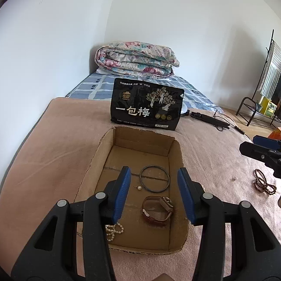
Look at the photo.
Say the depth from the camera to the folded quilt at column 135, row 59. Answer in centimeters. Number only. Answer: 98.0
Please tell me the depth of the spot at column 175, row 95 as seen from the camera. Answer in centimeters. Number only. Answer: 41.5
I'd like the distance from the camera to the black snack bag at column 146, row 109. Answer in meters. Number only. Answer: 0.430
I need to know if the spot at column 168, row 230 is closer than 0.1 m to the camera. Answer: nope
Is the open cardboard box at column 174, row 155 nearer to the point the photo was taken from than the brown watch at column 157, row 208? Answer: nope
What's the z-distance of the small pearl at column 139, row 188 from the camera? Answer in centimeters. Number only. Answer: 26.7
